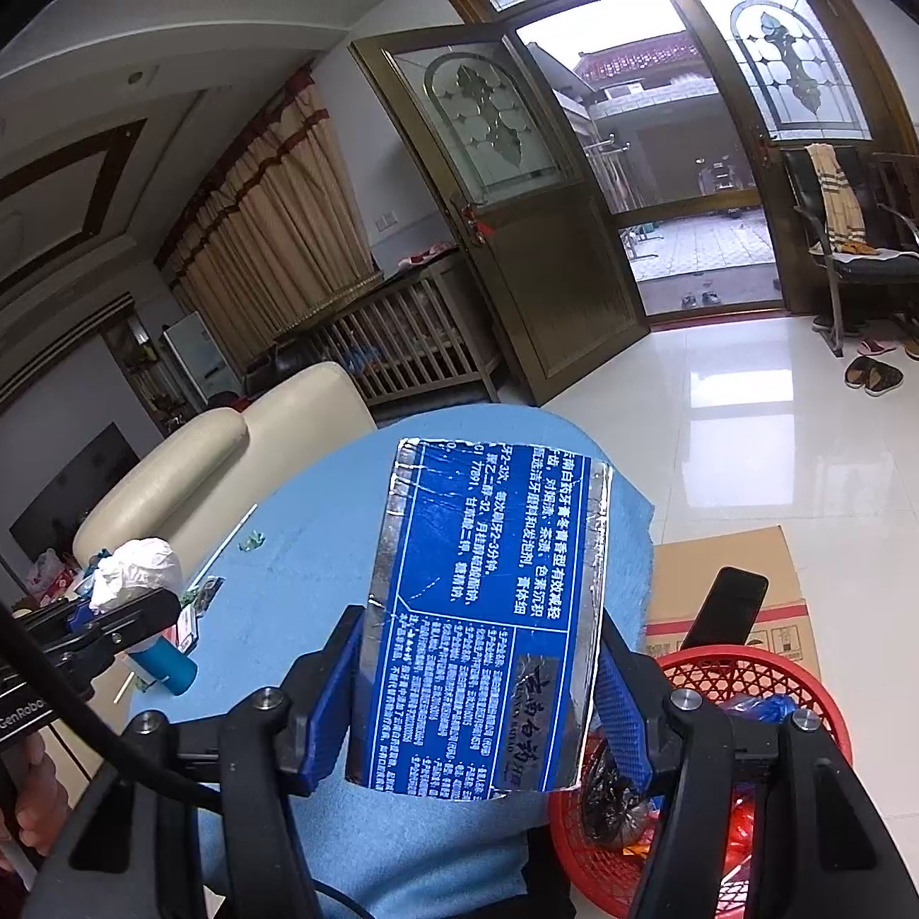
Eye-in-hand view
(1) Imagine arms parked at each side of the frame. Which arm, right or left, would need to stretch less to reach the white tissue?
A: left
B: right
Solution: A
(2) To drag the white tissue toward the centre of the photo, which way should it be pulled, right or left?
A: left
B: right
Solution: B
